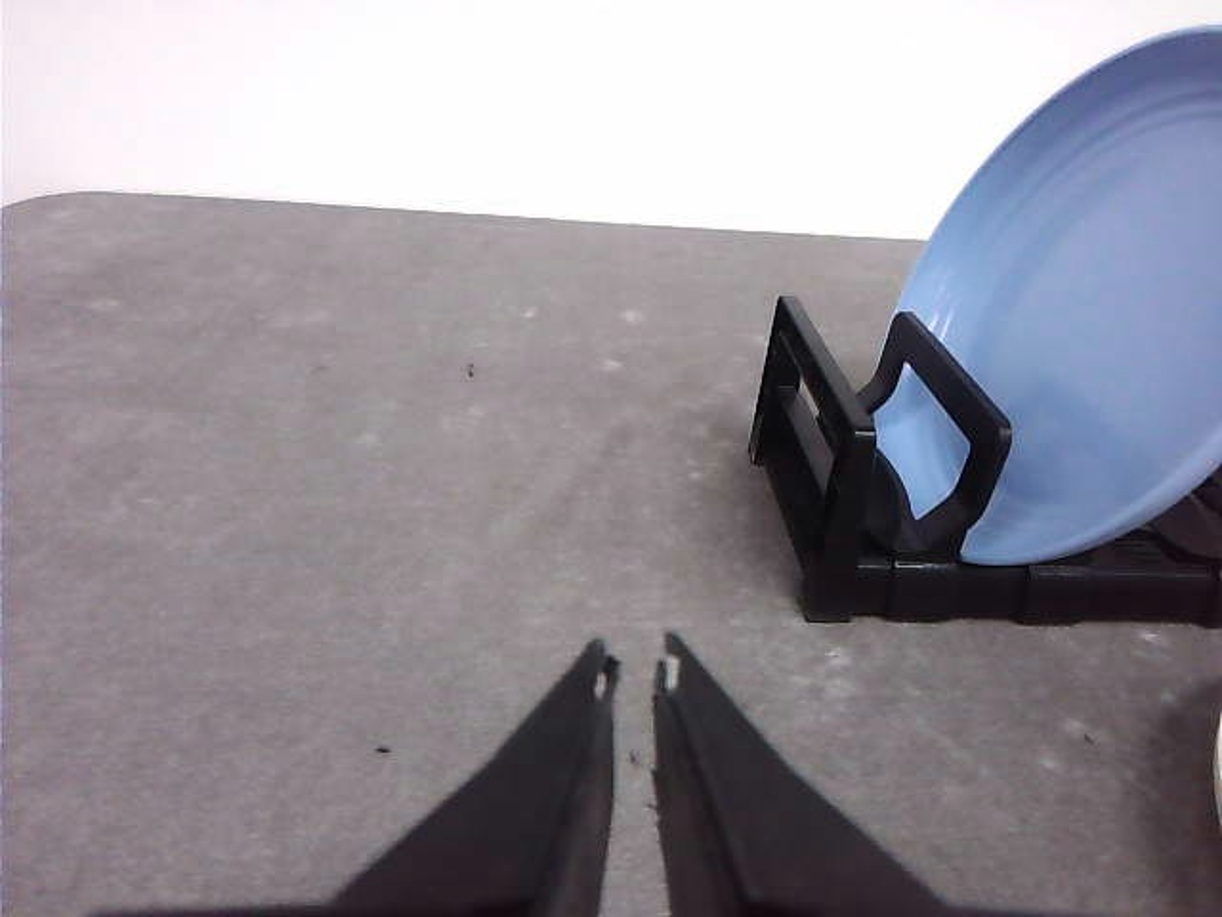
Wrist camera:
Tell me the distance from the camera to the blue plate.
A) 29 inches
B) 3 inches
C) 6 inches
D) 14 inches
D
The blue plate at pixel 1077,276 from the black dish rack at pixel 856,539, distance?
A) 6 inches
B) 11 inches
A
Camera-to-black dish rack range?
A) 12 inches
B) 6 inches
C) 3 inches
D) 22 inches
A
